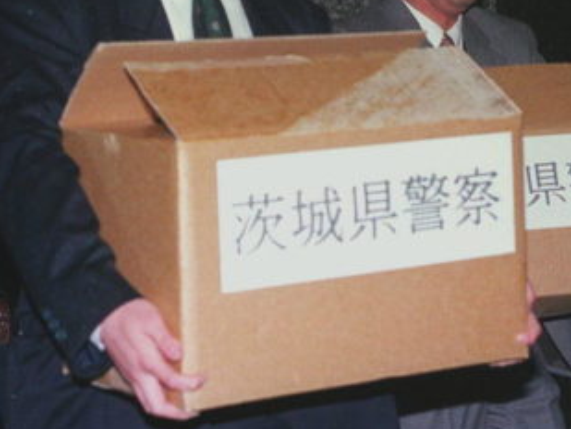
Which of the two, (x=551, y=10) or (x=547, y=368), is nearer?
(x=547, y=368)

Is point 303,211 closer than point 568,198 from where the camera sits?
Yes

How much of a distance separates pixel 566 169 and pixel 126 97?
1120mm

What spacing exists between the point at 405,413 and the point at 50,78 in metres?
1.38

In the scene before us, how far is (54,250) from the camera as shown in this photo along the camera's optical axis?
2.42m

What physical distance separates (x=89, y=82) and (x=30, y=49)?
0.80 ft

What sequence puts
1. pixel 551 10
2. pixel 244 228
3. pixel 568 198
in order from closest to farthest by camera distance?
pixel 244 228 < pixel 568 198 < pixel 551 10

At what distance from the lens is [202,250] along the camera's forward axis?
7.21ft

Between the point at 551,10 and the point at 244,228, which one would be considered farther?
the point at 551,10

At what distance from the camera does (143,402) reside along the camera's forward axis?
2306 millimetres

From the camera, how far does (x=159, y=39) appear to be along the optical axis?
8.76 ft

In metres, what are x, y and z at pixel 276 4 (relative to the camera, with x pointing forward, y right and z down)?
(2.94, -0.02, -0.37)

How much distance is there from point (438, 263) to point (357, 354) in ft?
0.60

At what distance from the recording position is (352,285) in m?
2.33

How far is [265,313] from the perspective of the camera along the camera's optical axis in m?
2.26

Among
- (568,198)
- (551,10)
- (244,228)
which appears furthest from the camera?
(551,10)

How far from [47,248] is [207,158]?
14.8 inches

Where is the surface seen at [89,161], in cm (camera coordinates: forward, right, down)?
(246, -29, -8)

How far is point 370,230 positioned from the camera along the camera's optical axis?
7.62 feet

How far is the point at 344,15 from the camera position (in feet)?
17.4

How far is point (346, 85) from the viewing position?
7.76 feet

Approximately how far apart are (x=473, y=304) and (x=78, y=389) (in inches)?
25.7

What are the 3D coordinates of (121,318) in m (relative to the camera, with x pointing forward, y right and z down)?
(2.30, -0.23, 0.14)
